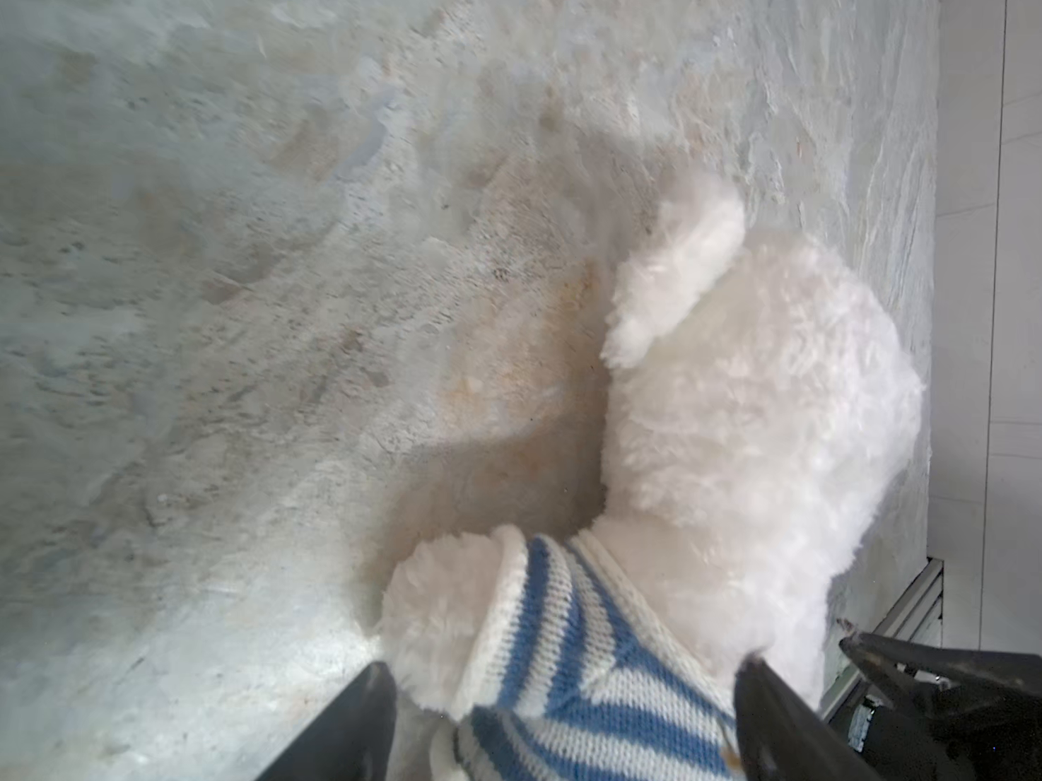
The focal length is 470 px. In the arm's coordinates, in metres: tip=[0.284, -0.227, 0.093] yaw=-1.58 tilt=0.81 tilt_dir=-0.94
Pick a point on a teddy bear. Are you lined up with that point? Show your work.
Teddy bear: pixel (575, 648)
Spot straight below the gripper: (457, 615)
Offset right in the image ≈ 0.025 m
Offset up in the image ≈ -0.009 m
Image right, in the arm's axes = (cos(yaw), sin(yaw)) = (cos(-1.58), sin(-1.58)) = (-0.009, -1.000)
Image up, in the arm's axes = (-sin(yaw), cos(yaw)) = (1.000, -0.009)
Move = offset right × image right + offset up × image up = 0.025 × (-0.009, -1.000) + (-0.009) × (1.000, -0.009) = (-0.009, -0.025) m
Target = tip + move = (0.284, -0.227) + (-0.009, -0.025) = (0.275, -0.252) m
Length of the move = √((-0.009)² + (-0.025)²) = 0.027 m
Lined up (within 0.02 m)? 0.027 ≥ 0.02, so no
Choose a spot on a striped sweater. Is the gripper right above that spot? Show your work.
Striped sweater: pixel (598, 719)
Spot straight below the gripper: (457, 615)
Offset right in the image ≈ 0.029 m
Offset up in the image ≈ -0.027 m
Image right, in the arm's axes = (cos(yaw), sin(yaw)) = (cos(-1.58), sin(-1.58)) = (-0.009, -1.000)
Image up, in the arm's axes = (-sin(yaw), cos(yaw)) = (1.000, -0.009)
Move = offset right × image right + offset up × image up = 0.029 × (-0.009, -1.000) + (-0.027) × (1.000, -0.009) = (-0.027, -0.029) m
Target = tip + move = (0.284, -0.227) + (-0.027, -0.029) = (0.257, -0.256) m
Length of the move = √((-0.027)² + (-0.029)²) = 0.040 m
Lined up (within 0.02 m)? 0.040 ≥ 0.02, so no
